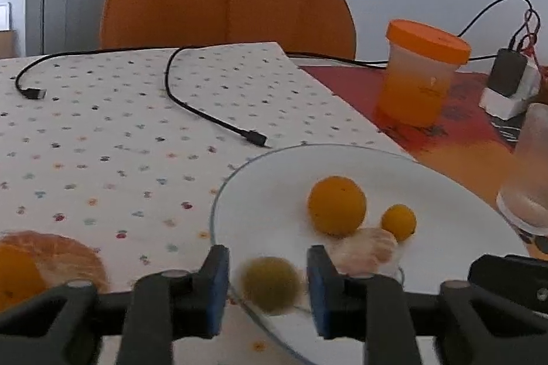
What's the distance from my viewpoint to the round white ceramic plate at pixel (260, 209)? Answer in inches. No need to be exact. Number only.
11
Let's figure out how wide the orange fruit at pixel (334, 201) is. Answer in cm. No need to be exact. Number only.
4
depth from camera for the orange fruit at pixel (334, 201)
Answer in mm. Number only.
282
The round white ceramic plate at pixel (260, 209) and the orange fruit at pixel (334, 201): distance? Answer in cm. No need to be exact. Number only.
5
